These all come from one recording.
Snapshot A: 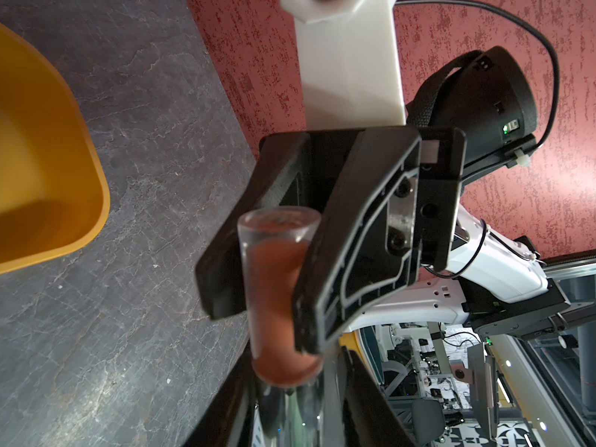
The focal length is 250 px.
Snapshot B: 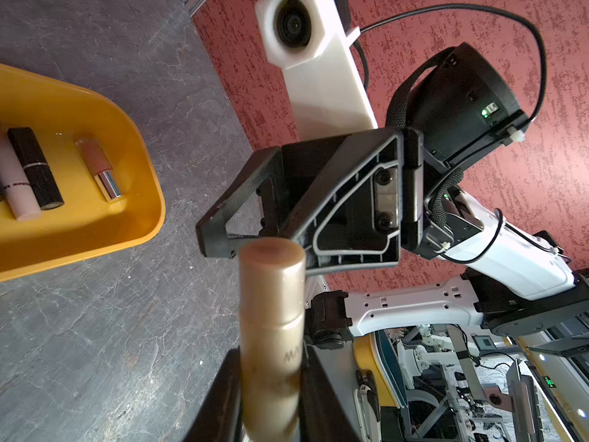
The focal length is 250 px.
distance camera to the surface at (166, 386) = 28.6 centimetres.
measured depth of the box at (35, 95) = 21.2 centimetres.
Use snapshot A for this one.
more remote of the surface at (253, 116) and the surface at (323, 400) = The surface at (253, 116).
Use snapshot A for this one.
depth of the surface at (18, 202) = 21.1 centimetres.
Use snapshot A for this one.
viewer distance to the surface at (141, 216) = 31.5 centimetres.
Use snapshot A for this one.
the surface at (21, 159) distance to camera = 21.9 centimetres.
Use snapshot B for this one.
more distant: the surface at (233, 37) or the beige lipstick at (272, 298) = The surface at (233, 37).
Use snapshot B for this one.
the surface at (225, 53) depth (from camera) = 69.1 centimetres.
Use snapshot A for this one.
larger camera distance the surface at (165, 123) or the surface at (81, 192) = The surface at (165, 123).
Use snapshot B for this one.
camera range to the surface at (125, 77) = 37.4 centimetres.
